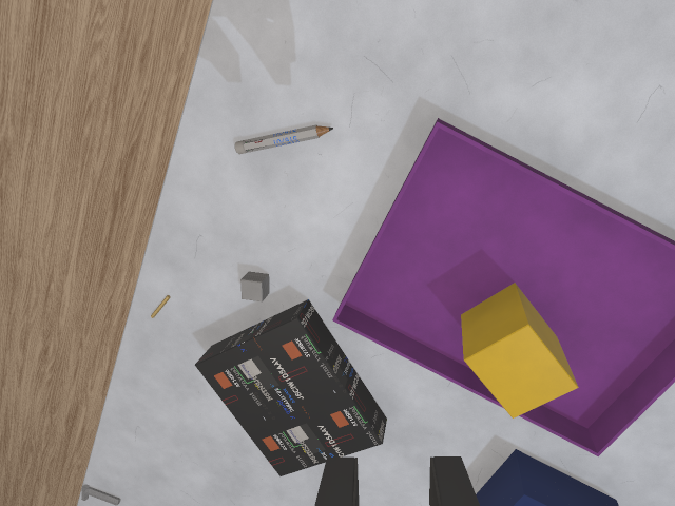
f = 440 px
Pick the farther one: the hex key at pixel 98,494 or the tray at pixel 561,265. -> hex key
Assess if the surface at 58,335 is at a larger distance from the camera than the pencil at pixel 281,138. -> yes
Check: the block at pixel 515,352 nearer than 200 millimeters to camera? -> no
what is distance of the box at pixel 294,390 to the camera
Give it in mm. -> 440
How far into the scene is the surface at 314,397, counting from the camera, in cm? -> 44
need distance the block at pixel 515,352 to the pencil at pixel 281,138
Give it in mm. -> 257
